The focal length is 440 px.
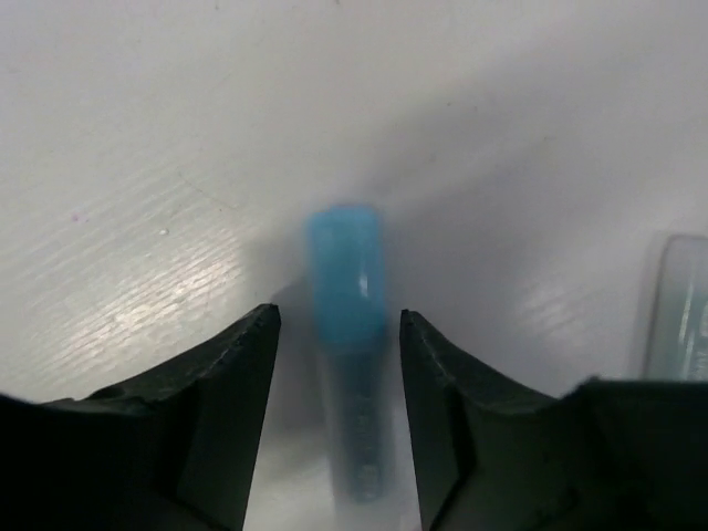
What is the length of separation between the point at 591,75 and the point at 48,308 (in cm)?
20.4

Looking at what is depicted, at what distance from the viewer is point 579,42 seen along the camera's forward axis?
0.150 m

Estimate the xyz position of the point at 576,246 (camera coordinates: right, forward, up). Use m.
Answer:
(0.081, 0.157, 0.009)

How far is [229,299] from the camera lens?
5.87 inches

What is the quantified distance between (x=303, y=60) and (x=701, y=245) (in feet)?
0.524

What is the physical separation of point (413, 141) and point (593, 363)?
4.19 inches

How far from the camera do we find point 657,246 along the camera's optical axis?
0.160 m

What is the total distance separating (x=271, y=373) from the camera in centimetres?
14.2

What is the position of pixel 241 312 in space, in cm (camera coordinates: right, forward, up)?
(-3.9, 15.0, -1.5)

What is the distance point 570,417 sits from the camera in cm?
3.8

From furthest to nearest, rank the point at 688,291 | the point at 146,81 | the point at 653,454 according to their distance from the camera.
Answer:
the point at 688,291 > the point at 146,81 > the point at 653,454

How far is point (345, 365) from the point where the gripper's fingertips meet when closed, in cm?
1.8

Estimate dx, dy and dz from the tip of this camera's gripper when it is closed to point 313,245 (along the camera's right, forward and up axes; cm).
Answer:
(-0.8, 0.0, 2.5)

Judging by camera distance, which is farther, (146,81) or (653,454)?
(146,81)

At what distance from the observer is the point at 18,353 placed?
146mm

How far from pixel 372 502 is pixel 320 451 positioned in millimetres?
28

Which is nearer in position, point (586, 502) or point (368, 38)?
point (586, 502)

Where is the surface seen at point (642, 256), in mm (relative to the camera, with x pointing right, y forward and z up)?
(107, 159, 5)

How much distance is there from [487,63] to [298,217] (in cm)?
8.4

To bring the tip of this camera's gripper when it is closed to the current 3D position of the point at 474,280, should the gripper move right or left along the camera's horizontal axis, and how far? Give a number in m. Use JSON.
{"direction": "right", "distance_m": 0.049}

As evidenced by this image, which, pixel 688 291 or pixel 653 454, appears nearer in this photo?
pixel 653 454

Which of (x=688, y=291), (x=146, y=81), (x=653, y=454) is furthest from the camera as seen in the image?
(x=688, y=291)

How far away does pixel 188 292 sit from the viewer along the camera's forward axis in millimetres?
148

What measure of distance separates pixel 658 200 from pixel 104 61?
7.80 inches

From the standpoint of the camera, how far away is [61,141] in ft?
0.460

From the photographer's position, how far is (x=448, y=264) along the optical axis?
0.154m

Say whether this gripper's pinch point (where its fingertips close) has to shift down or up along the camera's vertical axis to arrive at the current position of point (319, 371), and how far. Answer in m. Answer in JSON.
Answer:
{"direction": "down", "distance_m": 0.019}
